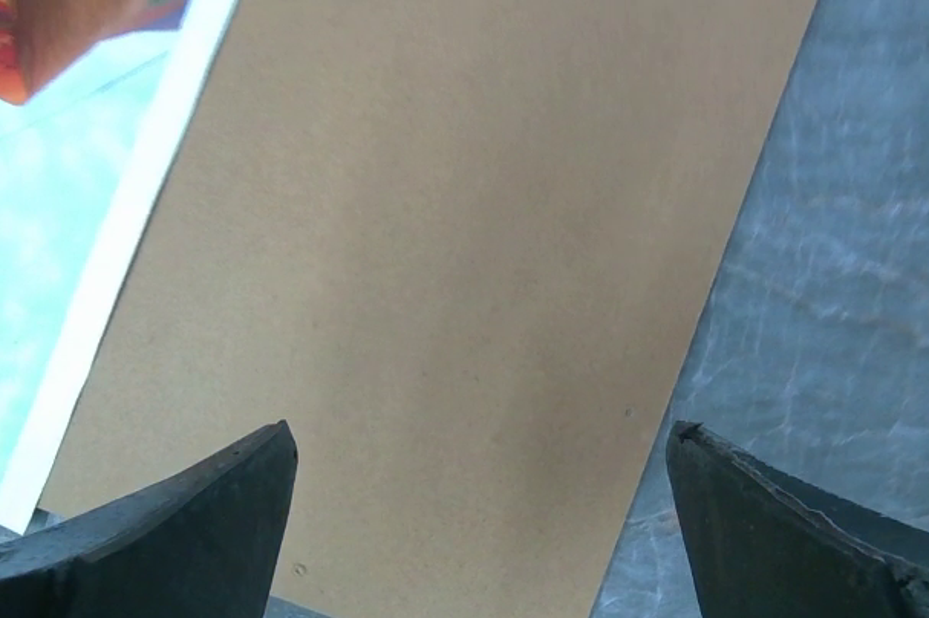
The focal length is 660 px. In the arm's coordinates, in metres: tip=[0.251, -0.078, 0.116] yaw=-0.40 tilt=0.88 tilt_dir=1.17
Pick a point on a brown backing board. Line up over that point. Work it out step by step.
Brown backing board: at (433, 247)
Spot straight below the gripper: (482, 405)
Error right in the image ≈ -0.018 m
Error up in the image ≈ 0.061 m
Image right, in the arm's axes = (cos(yaw), sin(yaw)) = (cos(-0.40), sin(-0.40)) = (0.921, -0.389)
Image up, in the arm's axes = (-sin(yaw), cos(yaw)) = (0.389, 0.921)
Move = error right * image right + error up * image up = -0.018 * (0.921, -0.389) + 0.061 * (0.389, 0.921) = (0.007, 0.063) m
Goal = tip + move = (0.251, -0.078) + (0.007, 0.063) = (0.258, -0.015) m
Length of the move = sqrt(0.007^2 + 0.063^2) = 0.063 m
Lined up before moving (within 0.02 m)? 0.063 >= 0.02, so no
